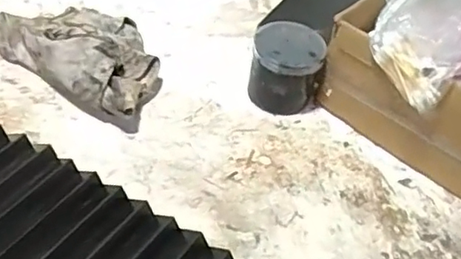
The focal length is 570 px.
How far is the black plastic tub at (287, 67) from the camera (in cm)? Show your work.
Edges: (287, 21), (287, 115)
True size ~ 11.1 cm
Apparent size = 115 - 21 = 94 px
Depth = focal length * true size / apparent size = 570 * 11.1 / 94 = 67.3 cm
